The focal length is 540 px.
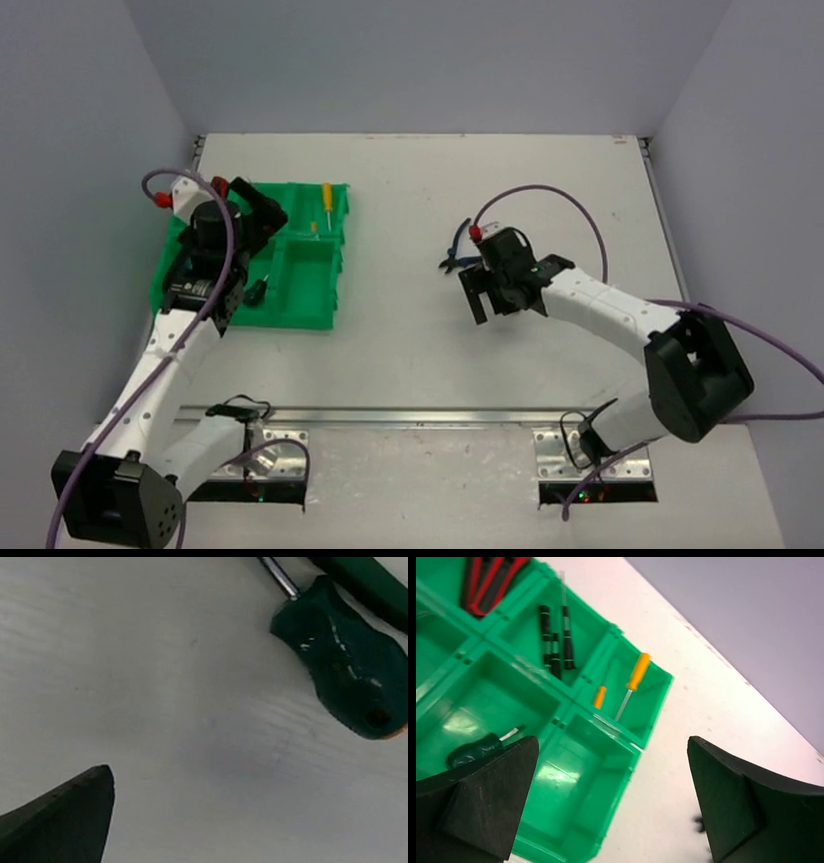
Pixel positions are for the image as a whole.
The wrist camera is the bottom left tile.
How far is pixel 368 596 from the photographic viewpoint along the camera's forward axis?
17.4 cm

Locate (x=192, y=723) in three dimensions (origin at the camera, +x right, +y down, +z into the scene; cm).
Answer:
(-0.4, 0.5, 20.5)

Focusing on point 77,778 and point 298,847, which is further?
point 298,847

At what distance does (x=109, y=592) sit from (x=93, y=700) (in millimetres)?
40

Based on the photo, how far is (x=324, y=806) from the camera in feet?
0.717

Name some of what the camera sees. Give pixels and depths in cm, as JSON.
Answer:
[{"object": "stubby green screwdriver", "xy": [351, 667], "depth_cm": 16.8}]

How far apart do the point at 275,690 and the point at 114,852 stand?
95 mm

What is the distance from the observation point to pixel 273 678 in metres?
0.199

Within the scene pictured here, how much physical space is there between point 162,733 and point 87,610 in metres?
0.052

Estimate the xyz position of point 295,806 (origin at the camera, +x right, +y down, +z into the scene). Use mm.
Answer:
(38, 40, 218)

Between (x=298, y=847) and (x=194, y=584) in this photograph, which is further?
(x=298, y=847)

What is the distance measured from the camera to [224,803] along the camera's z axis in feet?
0.715

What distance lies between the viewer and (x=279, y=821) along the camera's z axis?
0.725 feet

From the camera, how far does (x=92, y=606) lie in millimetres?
190

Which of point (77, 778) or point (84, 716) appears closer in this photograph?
point (77, 778)

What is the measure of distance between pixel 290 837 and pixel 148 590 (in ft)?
0.382

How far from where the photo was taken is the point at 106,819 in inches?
5.86

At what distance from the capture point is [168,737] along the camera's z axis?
0.207m
